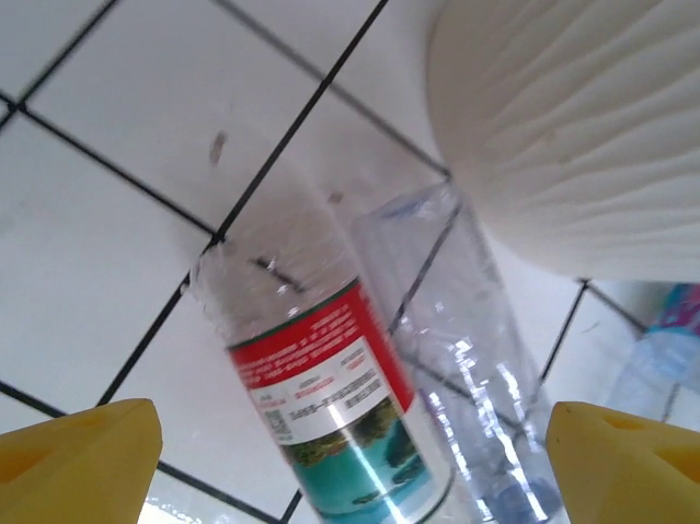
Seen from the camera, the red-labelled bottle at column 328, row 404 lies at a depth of 0.15 meters.
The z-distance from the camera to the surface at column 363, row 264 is 0.23 meters.
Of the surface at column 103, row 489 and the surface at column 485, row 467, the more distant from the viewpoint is the surface at column 485, row 467.
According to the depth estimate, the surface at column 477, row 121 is 0.21 meters from the camera.
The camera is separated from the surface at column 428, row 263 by 0.24 meters.
